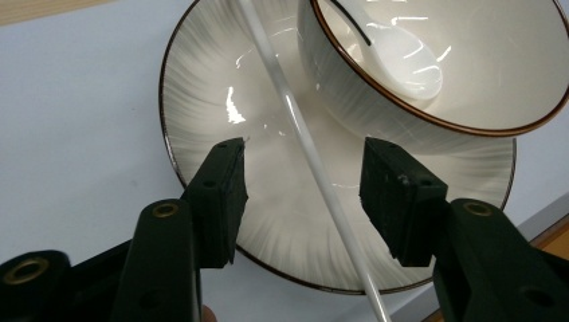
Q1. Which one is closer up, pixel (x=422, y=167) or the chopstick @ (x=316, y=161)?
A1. pixel (x=422, y=167)

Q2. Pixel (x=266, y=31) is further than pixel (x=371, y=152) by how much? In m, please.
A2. approximately 0.072 m

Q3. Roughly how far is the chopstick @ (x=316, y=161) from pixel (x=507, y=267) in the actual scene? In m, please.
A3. approximately 0.101 m

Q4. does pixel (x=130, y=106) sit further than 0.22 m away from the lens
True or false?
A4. false

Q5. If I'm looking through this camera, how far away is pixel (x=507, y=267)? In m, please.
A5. approximately 0.055 m

